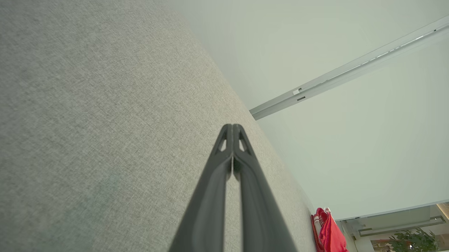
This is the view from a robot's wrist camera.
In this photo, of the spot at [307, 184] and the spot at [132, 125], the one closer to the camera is the spot at [132, 125].
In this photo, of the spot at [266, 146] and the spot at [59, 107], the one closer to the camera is the spot at [59, 107].
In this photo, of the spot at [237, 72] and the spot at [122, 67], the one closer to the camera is the spot at [122, 67].
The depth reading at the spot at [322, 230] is 18 inches.
